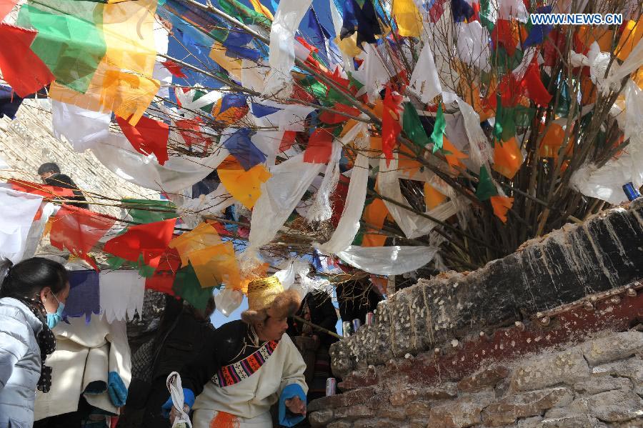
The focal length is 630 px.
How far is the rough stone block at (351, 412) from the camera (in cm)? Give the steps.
Opposite edges: (334, 417), (372, 410)
Physical span ≈ 22.6 cm
Apparent span = √((372 − 334)² + (417 − 410)²) = 39 px
Depth = focal length × physical span ÷ apparent span = 630 × 22.6 ÷ 39 = 365.1 cm
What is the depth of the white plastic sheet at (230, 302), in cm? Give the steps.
Opposite edges: (214, 298), (243, 298)
Physical span ≈ 21.1 cm
Apparent span = 243 − 214 = 29 px
Depth = focal length × physical span ÷ apparent span = 630 × 21.1 ÷ 29 = 458.4 cm
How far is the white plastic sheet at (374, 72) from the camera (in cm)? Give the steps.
Opposite edges: (365, 44), (371, 100)
Physical span ≈ 33.0 cm
Apparent span = √((371 − 365)² + (100 − 44)²) = 56 px
Depth = focal length × physical span ÷ apparent span = 630 × 33.0 ÷ 56 = 371.2 cm
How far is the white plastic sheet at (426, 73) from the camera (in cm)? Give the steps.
Opposite edges: (424, 43), (439, 95)
Physical span ≈ 29.0 cm
Apparent span = √((439 − 424)² + (95 − 43)²) = 54 px
Depth = focal length × physical span ÷ apparent span = 630 × 29.0 ÷ 54 = 338.3 cm
